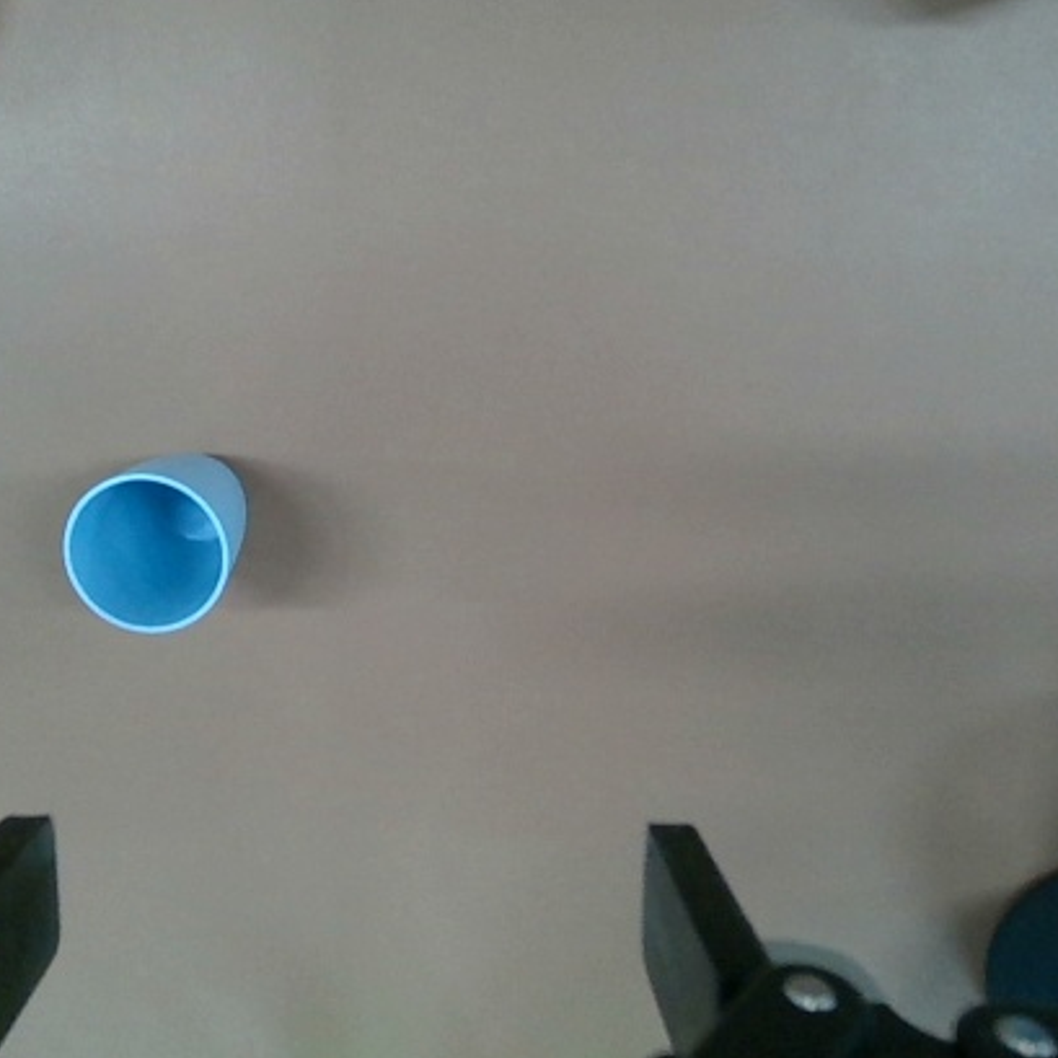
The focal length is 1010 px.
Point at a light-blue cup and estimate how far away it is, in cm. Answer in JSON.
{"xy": [151, 541], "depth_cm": 54.8}
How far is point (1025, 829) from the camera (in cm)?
61.4
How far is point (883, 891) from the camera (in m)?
0.627
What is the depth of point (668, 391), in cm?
55.5
